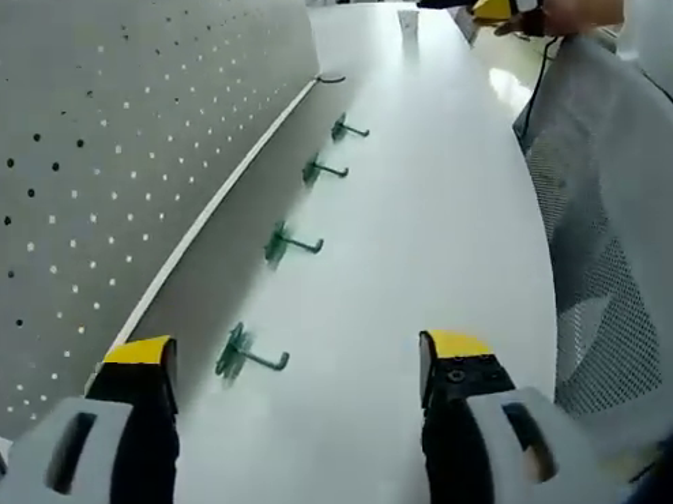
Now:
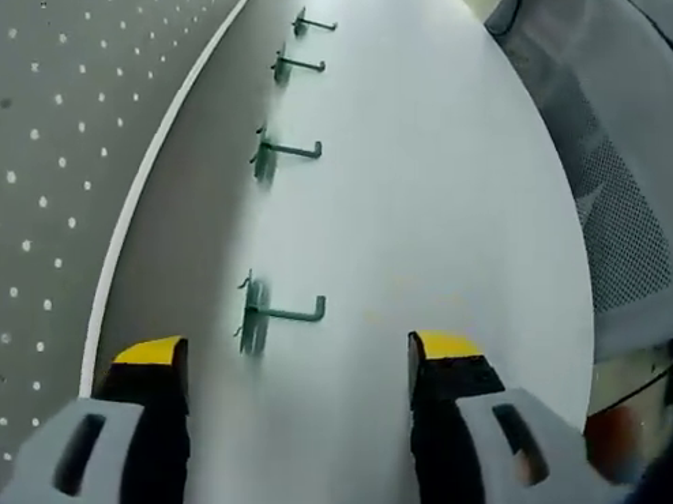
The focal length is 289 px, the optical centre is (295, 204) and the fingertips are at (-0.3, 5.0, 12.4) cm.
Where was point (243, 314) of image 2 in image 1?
[226, 349]
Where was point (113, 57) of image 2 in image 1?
[174, 142]
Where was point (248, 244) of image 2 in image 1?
[248, 308]
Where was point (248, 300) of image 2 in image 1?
[233, 341]
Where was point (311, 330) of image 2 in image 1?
[275, 375]
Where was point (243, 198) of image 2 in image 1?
[252, 275]
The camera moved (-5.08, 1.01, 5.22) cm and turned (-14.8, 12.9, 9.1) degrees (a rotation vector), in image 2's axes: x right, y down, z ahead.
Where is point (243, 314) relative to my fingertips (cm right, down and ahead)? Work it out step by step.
Match in image 1: (226, 349)
Lens distortion: significant, but it mostly cancels in the depth
With the camera's turn undone = (226, 349) rotated by (14.8, -12.9, -9.1) degrees = (181, 285)
Parallax in x = 181 - 243 = -62 px
Pixels from centre = 181 - 295 = -114 px
Depth = (focal length · move right - pixels from centre · move ahead) / parallax = (289 · (-5.08) - (-114) · 5.22) / (-62) = (-1468.12 - (-595.08)) / (-62) = -873.04 / (-62) = 14.1 cm
Right of the camera ≈ -2.7 cm
Down from the camera ≈ 5.7 cm
Offset = (right, down, depth) - fingertips = (-2.7, 5.7, 14.1) - (-0.3, 5.0, 12.4) = (-2.4, 0.7, 1.7) cm
Would closing now pinch that exact spot? no
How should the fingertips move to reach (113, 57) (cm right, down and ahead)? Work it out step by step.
Match in image 1: (174, 142)
Lens distortion: too large to triangulate
Estimated depth ≈ 14.8 cm
Right of the camera ≈ -12.3 cm
Down from the camera ≈ -9.9 cm
Offset = (right, down, depth) - fingertips = (-12.3, -9.9, 14.8) - (-0.3, 5.0, 12.4) = (-12.0, -14.9, 2.4) cm
Would closing now pinch that exact spot? no
